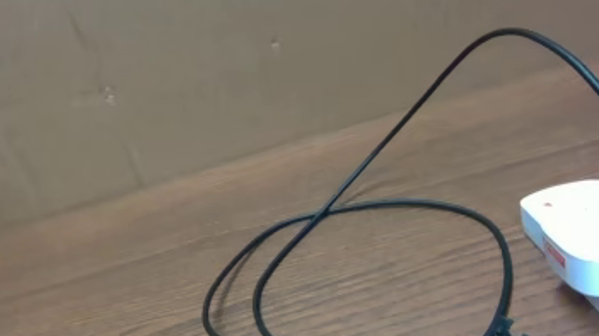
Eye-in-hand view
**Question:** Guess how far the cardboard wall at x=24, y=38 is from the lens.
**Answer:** It's roughly 564 mm from the lens.

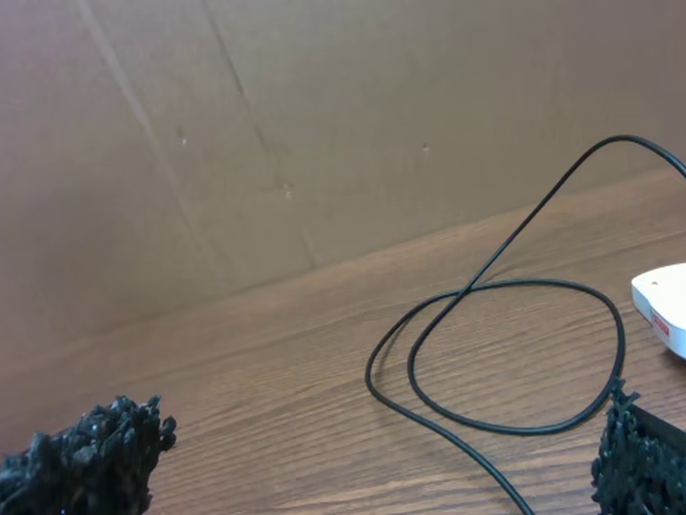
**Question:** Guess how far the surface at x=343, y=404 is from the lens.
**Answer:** It's roughly 392 mm from the lens.

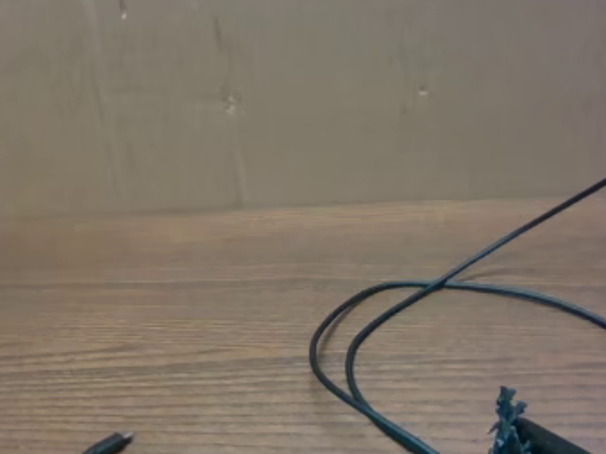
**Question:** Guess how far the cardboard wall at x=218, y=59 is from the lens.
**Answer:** It's roughly 596 mm from the lens.

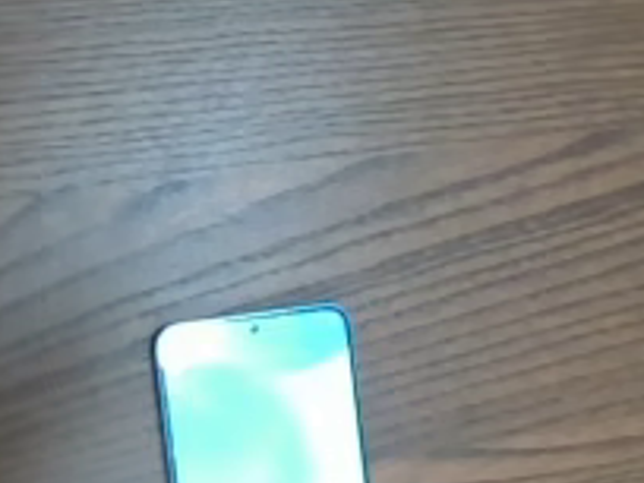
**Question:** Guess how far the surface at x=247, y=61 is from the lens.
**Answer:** It's roughly 399 mm from the lens.

